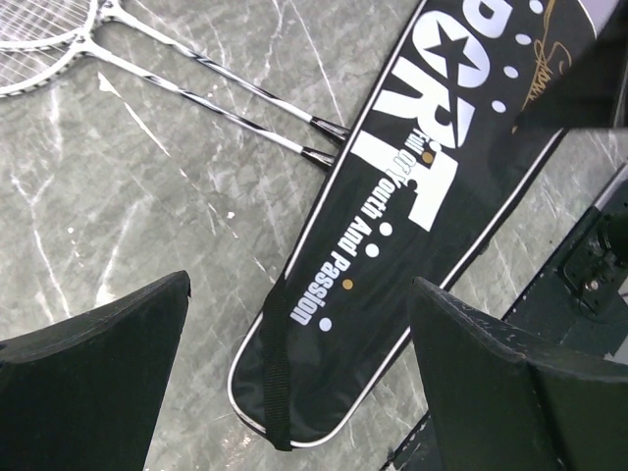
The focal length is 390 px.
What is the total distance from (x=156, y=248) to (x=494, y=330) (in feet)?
0.946

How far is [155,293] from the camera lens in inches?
4.61

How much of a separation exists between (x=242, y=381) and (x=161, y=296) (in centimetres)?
19.7

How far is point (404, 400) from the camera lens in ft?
1.150

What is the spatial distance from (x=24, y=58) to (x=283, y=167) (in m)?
0.239

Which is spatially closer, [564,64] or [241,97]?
[241,97]

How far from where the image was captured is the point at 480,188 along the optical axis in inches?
14.95

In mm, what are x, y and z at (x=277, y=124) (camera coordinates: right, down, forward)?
(-35, -113, 380)

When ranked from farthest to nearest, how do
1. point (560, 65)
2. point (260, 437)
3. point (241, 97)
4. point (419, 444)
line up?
point (560, 65) → point (241, 97) → point (419, 444) → point (260, 437)

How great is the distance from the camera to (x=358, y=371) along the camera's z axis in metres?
0.312

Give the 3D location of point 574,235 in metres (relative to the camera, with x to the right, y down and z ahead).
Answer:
(0.312, -0.002, 0.452)

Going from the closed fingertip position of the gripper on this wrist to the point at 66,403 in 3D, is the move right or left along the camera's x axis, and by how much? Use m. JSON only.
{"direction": "left", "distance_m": 0.043}

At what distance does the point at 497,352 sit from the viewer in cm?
7.9

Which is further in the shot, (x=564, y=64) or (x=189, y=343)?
(x=564, y=64)

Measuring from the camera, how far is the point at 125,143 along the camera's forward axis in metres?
0.334

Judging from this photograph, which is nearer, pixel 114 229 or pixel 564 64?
pixel 114 229

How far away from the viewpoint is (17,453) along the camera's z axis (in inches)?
2.64

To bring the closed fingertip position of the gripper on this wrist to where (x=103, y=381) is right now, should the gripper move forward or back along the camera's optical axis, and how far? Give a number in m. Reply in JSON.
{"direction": "back", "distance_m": 0.061}

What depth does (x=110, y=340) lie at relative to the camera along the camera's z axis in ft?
0.298

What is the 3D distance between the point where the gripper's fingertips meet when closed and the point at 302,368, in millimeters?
175

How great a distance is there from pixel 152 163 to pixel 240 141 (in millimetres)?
82

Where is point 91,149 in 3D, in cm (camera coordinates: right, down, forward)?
(-18.9, -7.6, 32.5)

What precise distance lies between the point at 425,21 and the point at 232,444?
47.7cm

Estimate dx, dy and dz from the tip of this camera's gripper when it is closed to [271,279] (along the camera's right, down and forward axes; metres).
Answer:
(-0.031, 0.019, 0.193)

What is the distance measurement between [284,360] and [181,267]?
116mm

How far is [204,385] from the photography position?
1.008 ft

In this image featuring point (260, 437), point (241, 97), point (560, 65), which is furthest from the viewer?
point (560, 65)
